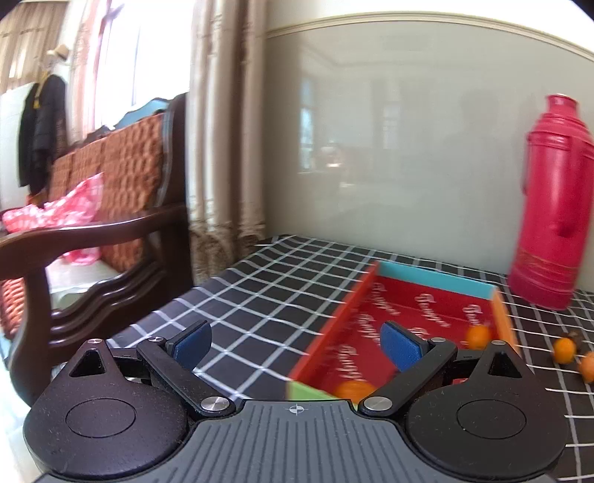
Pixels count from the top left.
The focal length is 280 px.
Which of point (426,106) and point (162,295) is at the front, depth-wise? point (426,106)
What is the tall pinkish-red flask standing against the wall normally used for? Keeping drinks or water hot
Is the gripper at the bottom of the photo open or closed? Open
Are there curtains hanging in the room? Yes, there are curtains hanging in the room.
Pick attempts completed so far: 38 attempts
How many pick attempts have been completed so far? 38 attempts
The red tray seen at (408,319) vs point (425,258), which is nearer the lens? the red tray seen at (408,319)
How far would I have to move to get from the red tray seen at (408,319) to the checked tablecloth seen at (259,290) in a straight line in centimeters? 20.7 cm
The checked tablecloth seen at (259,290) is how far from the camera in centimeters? 39.2 cm
